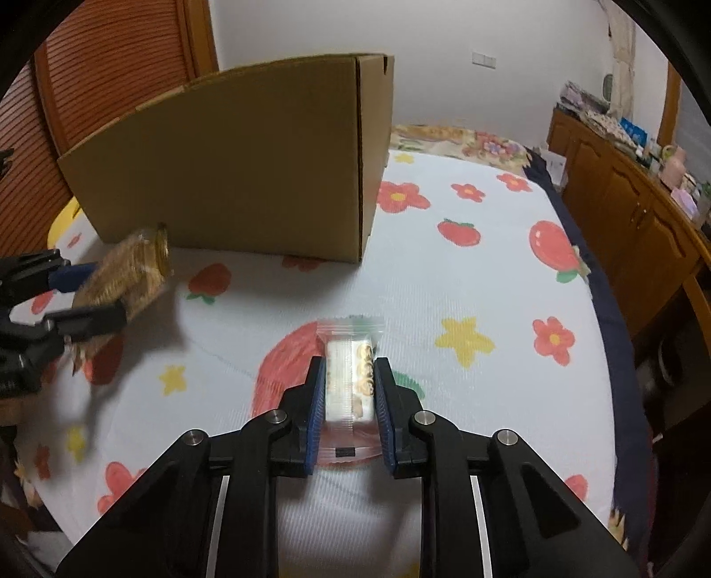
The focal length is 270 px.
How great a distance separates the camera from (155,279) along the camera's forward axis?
0.116 m

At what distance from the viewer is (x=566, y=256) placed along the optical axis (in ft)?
0.579

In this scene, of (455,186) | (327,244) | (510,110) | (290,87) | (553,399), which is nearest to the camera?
(290,87)

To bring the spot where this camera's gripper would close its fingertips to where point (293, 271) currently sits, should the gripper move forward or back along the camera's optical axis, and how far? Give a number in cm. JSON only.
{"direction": "forward", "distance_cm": 4.4}

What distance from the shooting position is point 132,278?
0.111m

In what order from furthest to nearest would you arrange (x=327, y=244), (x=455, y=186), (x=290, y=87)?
(x=455, y=186)
(x=327, y=244)
(x=290, y=87)

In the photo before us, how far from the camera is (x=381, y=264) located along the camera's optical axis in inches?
6.88

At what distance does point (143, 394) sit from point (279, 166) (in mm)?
150

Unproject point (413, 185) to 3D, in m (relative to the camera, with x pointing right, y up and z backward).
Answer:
(0.060, 0.103, -0.238)

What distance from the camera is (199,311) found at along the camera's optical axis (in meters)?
0.156

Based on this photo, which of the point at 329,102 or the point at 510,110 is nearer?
the point at 329,102

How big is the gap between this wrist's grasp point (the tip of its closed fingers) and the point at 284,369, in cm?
3.4

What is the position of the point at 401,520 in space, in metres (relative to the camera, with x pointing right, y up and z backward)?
(0.022, -0.095, -0.085)

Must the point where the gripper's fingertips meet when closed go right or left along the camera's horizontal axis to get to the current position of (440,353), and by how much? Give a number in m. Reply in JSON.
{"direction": "right", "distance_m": 0.046}

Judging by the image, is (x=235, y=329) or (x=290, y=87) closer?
(x=290, y=87)

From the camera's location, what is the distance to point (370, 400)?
0.103 meters

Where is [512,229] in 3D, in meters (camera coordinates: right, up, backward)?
(0.138, 0.056, -0.197)

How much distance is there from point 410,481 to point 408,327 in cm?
8.0

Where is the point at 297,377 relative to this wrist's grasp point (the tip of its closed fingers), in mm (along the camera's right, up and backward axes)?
(-26, -4, 0)

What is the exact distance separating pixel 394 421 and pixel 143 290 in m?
0.134

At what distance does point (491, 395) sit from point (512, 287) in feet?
0.258

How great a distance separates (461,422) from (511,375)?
0.039 meters

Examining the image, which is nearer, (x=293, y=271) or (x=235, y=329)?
(x=235, y=329)

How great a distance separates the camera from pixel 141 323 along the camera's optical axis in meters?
0.150

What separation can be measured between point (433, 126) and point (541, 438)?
4.191ft

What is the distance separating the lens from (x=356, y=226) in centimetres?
15.0

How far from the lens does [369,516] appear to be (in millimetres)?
87
